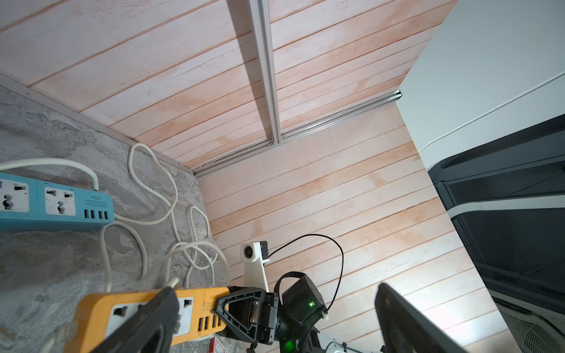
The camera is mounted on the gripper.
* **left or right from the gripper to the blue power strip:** Left.
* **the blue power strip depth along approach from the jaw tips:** 0.149 meters.
